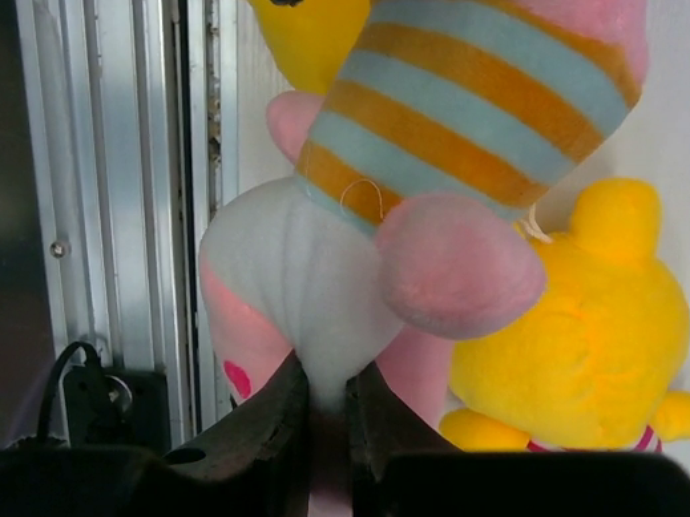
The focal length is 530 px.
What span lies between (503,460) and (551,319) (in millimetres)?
212

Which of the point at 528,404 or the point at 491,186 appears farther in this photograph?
the point at 528,404

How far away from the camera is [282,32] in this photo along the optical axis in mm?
234

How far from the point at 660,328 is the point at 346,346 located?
18.0cm

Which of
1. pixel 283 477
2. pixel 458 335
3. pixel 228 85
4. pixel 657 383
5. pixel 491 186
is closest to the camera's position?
pixel 283 477

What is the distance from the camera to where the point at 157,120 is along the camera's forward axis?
1.042 feet

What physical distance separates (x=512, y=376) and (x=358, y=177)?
0.151 m

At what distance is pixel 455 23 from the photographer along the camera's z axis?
0.392ft

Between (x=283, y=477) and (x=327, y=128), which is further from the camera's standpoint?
(x=327, y=128)

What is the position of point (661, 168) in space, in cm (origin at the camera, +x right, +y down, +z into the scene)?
(17.1, -4.9, 28.2)

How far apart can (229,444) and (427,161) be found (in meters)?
0.078

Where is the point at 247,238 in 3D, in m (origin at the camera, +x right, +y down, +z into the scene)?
(-0.027, -0.005, 0.147)

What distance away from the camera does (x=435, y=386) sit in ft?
0.491

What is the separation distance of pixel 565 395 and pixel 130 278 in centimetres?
26.6

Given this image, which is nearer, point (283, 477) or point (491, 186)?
point (283, 477)

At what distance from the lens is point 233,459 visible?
0.227 feet

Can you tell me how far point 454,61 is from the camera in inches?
4.70

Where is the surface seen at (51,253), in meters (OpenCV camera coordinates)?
(-0.189, -0.003, 0.337)

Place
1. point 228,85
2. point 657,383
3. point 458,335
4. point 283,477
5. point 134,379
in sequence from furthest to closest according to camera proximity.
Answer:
1. point 134,379
2. point 228,85
3. point 657,383
4. point 458,335
5. point 283,477

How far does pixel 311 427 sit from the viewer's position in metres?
0.114

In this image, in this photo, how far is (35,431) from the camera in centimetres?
37.5

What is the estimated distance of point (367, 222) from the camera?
5.10 inches

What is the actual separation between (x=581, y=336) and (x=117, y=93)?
0.944 ft
